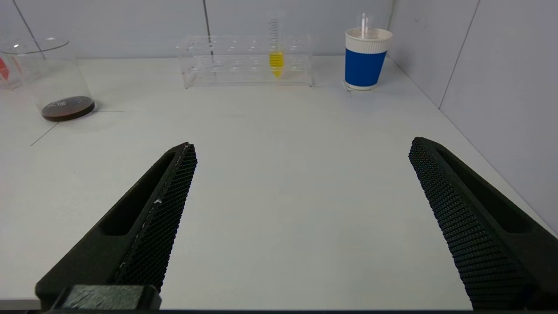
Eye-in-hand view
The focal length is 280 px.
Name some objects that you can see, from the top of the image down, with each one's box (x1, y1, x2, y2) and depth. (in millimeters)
clear plastic tube: [268, 11, 284, 78], 505 mm
blue paper cup: [345, 28, 392, 90], 461 mm
clear test tube rack: [177, 35, 313, 89], 574 mm
clear glass beaker: [1, 37, 95, 121], 387 mm

